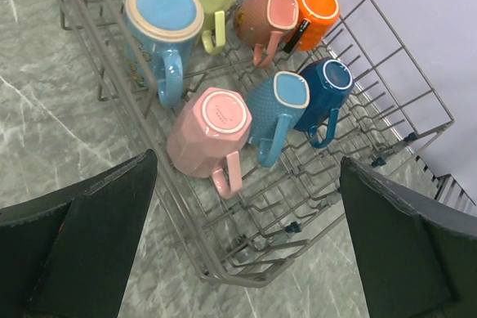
Q1. How far sideways must you move the gripper to be aligned with the rack @ <240, 240>, in metres?
A1. 0.022m to the left.

Q2. I want to know how far the dark blue mug @ <327, 76> is from the camera. (Unit: metres)
A2. 0.431m.

Q3. Determine the left-right offset of the pink cup @ <211, 129> from the fingertips. (Unit: metres)
A3. 0.044m to the left.

Q4. Distance from the jaw tips to the pink cup @ <211, 129> along the approach axis, in metres?
A4. 0.115m.

Q5. How far do I shift left or right to line up with the dark blue mug @ <327, 76>, in metres?
A5. 0.094m to the right.

Q6. I need the approach-axis distance from the fingertips to the rack @ <240, 240>. (Unit: metres)
A6. 0.073m.

